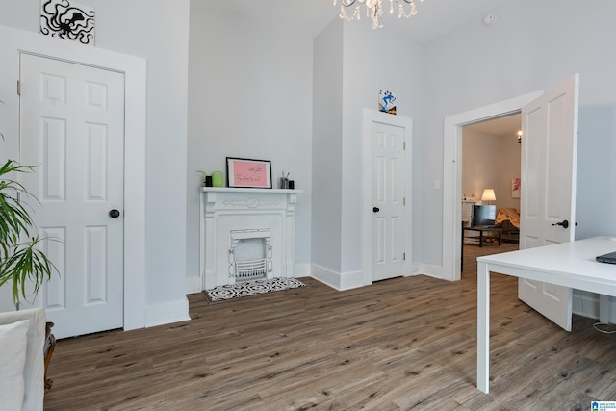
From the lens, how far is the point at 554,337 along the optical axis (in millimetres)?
2131

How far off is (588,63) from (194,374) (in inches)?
160

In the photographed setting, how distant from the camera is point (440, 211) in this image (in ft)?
12.6

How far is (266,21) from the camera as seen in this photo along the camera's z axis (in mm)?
3607

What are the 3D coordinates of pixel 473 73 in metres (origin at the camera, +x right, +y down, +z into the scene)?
(2.07, -1.65, 3.53)

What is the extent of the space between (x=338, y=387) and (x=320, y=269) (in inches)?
85.7

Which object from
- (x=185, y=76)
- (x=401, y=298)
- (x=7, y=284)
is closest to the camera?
(x=7, y=284)

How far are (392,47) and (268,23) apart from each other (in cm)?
167

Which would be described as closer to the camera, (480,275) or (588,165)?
(480,275)

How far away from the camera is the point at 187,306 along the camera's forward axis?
244cm

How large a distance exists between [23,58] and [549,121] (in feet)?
13.6

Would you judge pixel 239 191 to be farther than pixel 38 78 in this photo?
Yes

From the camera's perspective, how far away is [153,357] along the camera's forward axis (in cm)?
183

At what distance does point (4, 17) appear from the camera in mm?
1872

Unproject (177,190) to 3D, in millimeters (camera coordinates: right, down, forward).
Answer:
(-1115, -132, 2408)

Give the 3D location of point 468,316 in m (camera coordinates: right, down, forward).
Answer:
(1.44, 0.99, 2.53)

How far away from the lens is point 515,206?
7973 millimetres

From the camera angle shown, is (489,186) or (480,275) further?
(489,186)

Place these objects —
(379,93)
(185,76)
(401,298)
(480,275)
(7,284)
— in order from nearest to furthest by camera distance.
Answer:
(480,275) < (7,284) < (185,76) < (401,298) < (379,93)

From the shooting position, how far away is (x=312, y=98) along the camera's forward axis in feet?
13.1

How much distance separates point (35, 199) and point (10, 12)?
1261 mm

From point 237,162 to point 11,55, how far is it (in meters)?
2.00

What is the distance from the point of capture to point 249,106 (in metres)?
3.57
